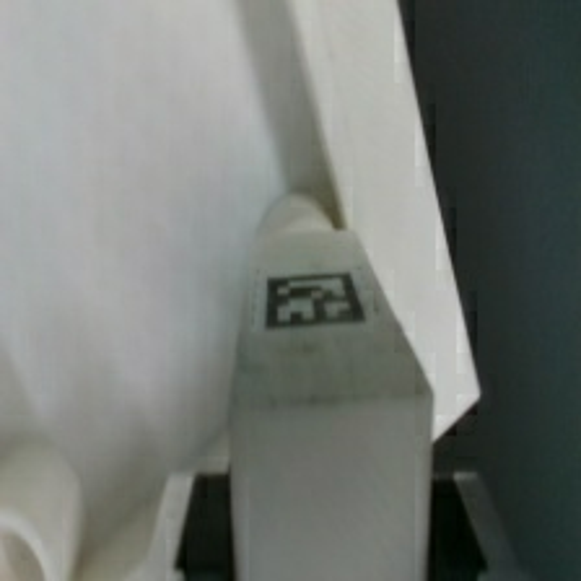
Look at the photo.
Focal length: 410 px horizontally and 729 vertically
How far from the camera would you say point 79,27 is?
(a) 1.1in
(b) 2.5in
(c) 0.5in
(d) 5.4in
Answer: (d) 5.4in
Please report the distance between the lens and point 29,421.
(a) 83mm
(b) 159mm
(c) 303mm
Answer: (b) 159mm
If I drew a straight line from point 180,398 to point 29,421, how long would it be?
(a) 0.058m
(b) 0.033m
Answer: (a) 0.058m
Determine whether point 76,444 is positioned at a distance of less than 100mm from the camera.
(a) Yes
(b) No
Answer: (b) No
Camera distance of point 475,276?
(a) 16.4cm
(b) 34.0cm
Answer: (a) 16.4cm
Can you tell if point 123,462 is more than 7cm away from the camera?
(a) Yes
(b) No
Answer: (a) Yes
